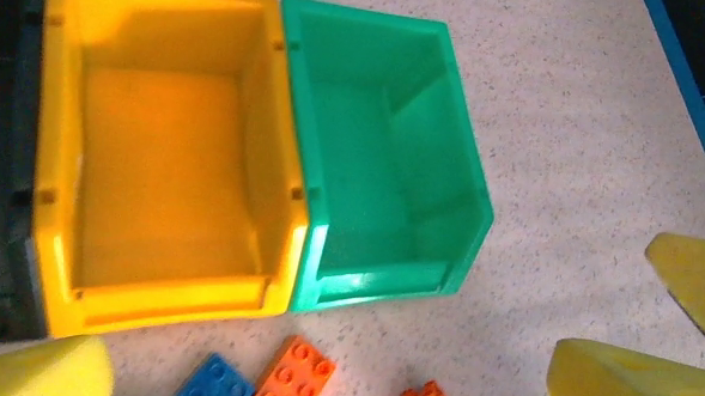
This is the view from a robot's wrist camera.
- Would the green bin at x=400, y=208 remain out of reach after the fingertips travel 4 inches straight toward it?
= Yes.
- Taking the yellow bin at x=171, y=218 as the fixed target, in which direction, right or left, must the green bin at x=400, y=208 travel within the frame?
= left
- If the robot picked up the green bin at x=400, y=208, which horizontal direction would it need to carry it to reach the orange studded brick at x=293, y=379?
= left
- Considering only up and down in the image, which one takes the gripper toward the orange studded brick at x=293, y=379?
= down
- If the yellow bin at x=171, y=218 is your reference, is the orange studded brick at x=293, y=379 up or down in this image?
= down
